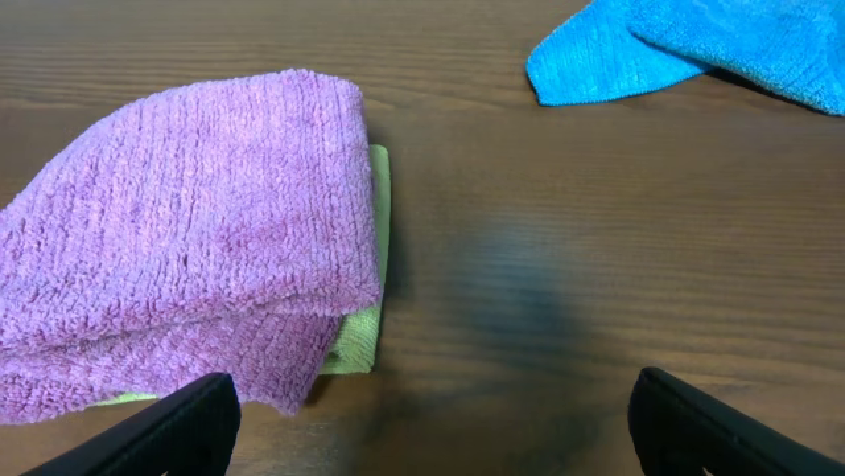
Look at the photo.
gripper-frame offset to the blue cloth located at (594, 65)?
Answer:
right: 11.5 cm, up: 5.0 cm, forward: 24.3 cm
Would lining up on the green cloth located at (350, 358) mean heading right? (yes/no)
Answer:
no
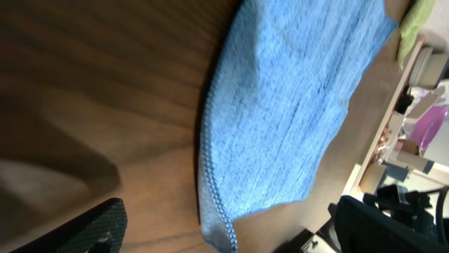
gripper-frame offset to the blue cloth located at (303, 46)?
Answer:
right: 6.4 cm, up: 5.0 cm, forward: 12.7 cm
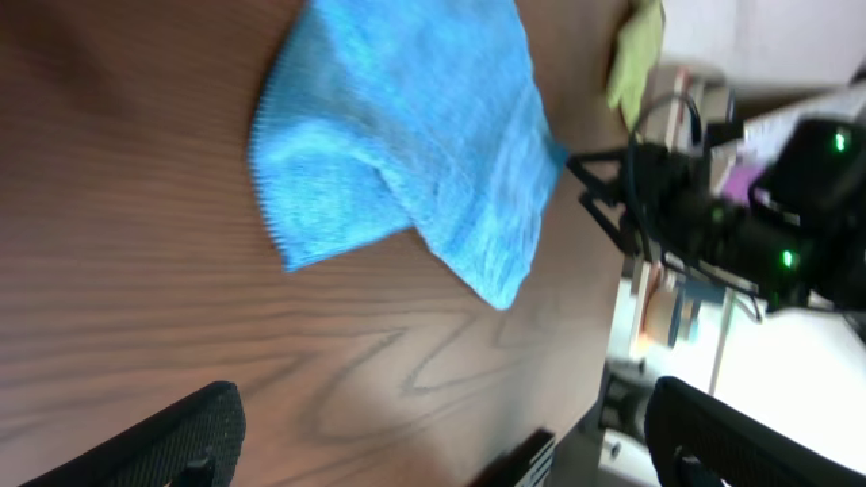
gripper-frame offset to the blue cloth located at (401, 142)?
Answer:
left: 2.2 cm, up: 0.9 cm, forward: 20.2 cm
